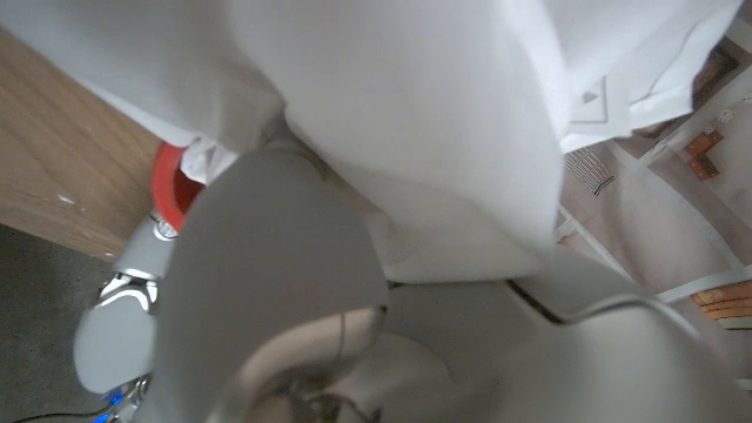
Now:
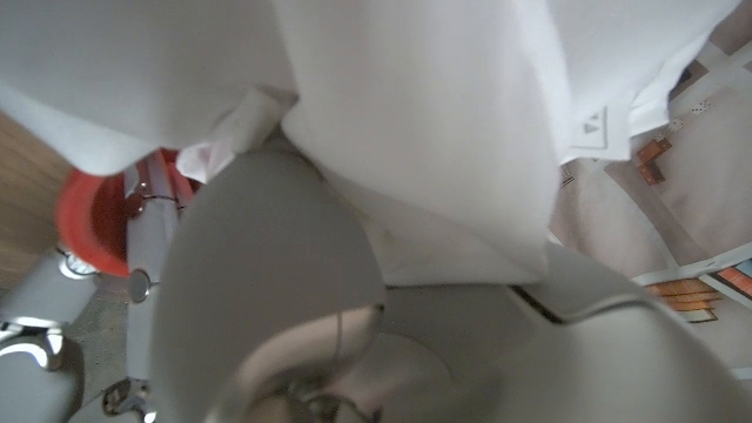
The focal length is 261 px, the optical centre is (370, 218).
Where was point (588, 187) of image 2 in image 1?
[631, 186]
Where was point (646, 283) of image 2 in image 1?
[707, 287]
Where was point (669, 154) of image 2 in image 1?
[721, 146]
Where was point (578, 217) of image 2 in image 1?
[622, 219]
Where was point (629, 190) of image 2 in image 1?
[678, 187]
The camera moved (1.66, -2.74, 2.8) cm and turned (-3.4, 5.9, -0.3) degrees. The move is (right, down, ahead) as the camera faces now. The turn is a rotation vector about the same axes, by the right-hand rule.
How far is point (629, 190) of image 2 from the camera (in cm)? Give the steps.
In image 1: (678, 187)
Lens distortion: small
With the camera's turn undone = (678, 187) rotated by (3.4, -5.9, 0.3) degrees = (623, 177)
Disparity in y = 177 - 190 = -13 px
Pixels from centre = 177 - 218 = -41 px
Depth = (focal length * move down - pixels from centre * move ahead) / disparity = (261 * (-2.74) - (-41) * 2.8) / (-13) = (-715.14 - (-114.8)) / (-13) = -600.34 / (-13) = 46.2 cm
